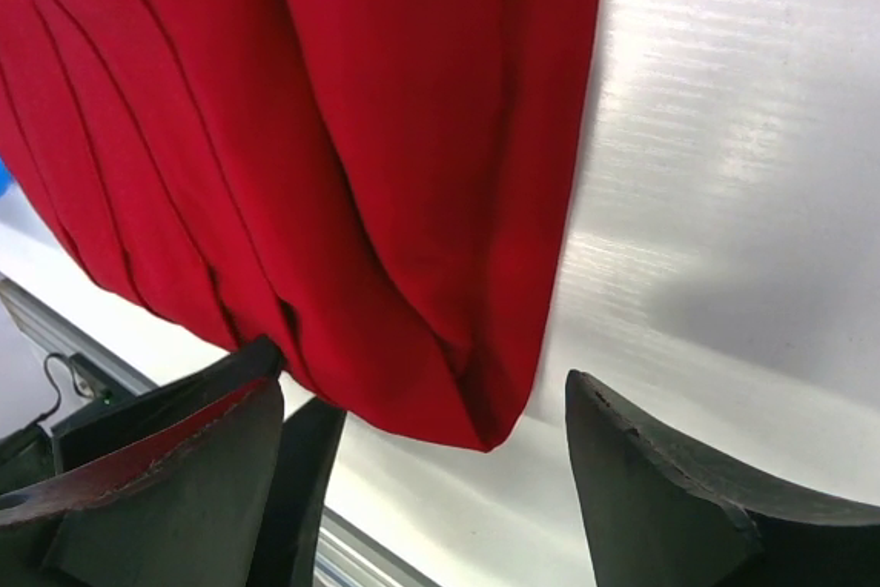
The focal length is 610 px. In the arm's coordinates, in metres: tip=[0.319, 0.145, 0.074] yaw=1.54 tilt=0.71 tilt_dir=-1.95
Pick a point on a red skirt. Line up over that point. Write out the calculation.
Red skirt: pixel (334, 168)
Where the gripper would land: (518, 301)
Gap right in the picture: about -0.041 m
Gap up in the picture: about 0.040 m
Picture right, in the arm's axes = (cos(yaw), sin(yaw)) = (cos(1.54), sin(1.54)) = (0.031, 1.000)
Picture up, in the arm's axes = (-sin(yaw), cos(yaw)) = (-1.000, 0.031)
Move = gap right * picture right + gap up * picture up = -0.041 * (0.031, 1.000) + 0.040 * (-1.000, 0.031) = (-0.041, -0.040) m
Target = tip + move = (0.319, 0.145) + (-0.041, -0.040) = (0.278, 0.105) m
Length of the move = sqrt((-0.041)^2 + (-0.040)^2) = 0.057 m
Lined up already (within 0.02 m)? 0.057 >= 0.02, so no
